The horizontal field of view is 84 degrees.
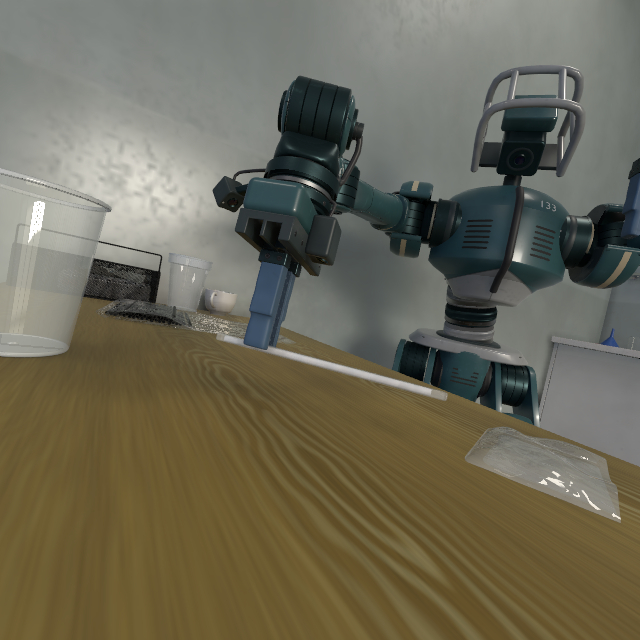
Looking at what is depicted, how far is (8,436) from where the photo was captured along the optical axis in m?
0.16

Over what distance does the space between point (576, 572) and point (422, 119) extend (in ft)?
4.73

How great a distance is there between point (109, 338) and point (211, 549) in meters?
0.35

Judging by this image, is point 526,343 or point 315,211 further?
point 526,343

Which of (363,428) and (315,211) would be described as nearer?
(363,428)

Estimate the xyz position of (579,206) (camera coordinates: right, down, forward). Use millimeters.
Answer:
(1420, -621, 1928)

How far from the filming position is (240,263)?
1.02m

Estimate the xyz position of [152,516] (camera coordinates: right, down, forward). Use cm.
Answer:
(-6.0, 7.0, 12.6)

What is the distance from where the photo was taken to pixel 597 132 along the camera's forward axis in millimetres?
1911

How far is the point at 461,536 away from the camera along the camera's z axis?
0.499 feet

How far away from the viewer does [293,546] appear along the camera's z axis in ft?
0.41

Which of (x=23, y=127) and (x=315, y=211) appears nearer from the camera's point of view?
(x=315, y=211)

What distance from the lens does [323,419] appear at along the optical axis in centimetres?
26.8

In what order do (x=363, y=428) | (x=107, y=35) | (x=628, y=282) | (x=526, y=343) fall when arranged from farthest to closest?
(x=628, y=282)
(x=526, y=343)
(x=107, y=35)
(x=363, y=428)

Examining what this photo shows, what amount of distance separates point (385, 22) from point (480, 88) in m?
0.51

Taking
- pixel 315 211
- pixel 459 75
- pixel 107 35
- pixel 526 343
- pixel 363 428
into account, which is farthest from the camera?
pixel 526 343

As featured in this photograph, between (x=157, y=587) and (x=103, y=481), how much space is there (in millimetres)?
59

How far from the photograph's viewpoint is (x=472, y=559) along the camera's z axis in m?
0.14

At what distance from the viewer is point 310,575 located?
113 millimetres

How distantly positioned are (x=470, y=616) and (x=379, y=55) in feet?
4.69

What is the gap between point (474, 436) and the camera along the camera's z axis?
0.997 ft

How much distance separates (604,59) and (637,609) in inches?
103.91

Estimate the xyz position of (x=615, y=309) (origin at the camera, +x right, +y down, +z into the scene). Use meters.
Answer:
(1.882, -0.067, 2.244)
